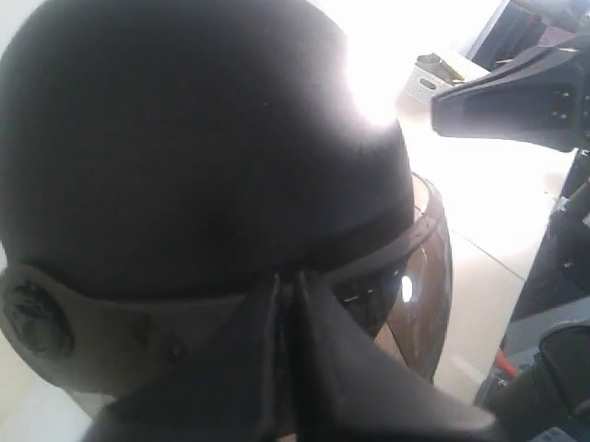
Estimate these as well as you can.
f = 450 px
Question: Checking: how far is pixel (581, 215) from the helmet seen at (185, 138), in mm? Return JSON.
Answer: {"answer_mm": 1250}

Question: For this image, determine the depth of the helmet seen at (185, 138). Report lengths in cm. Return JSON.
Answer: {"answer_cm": 13.7}

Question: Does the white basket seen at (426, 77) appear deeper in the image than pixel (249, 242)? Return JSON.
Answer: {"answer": true}

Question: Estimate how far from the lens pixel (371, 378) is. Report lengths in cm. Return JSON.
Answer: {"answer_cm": 6.7}

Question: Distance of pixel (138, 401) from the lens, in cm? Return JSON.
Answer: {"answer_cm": 5.8}

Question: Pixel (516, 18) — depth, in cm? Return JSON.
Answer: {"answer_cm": 218.7}

